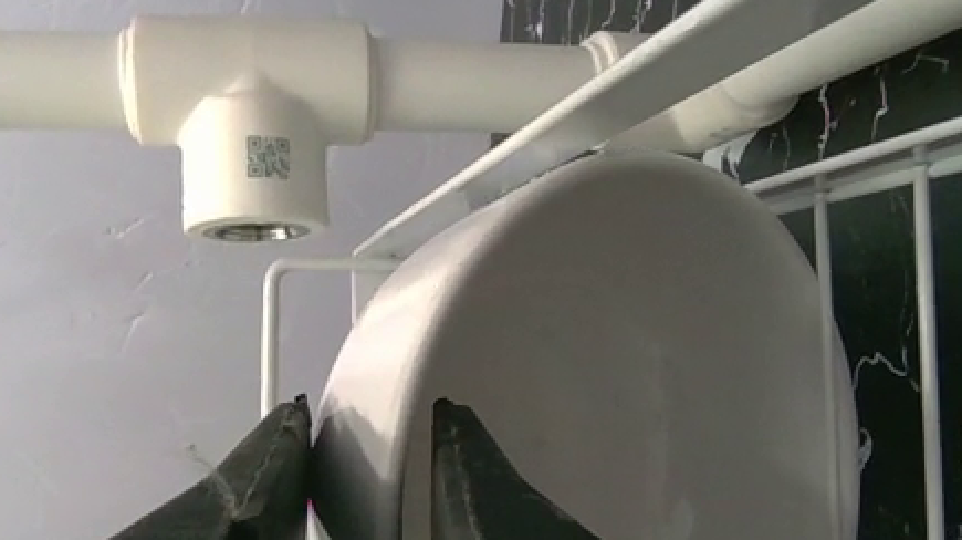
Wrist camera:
**Do you need to move left to be aligned with the white bowl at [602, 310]?
A: No
B: Yes**
A: No

**Tell me the along-axis distance from the gripper's tips to the white bowl.**
3.1cm

